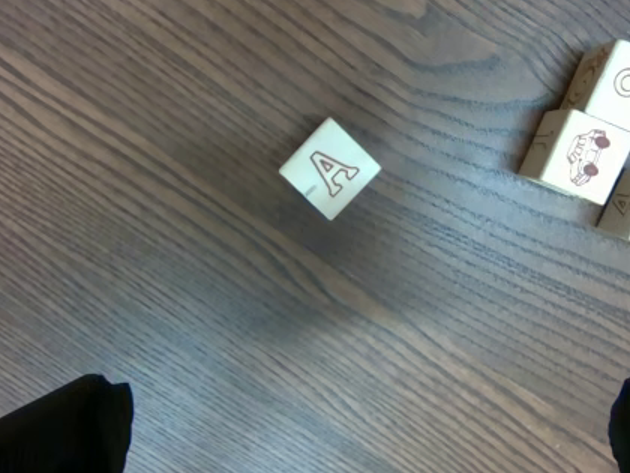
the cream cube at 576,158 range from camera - 19.3 centimeters.
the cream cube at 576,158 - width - 3.6 centimeters.
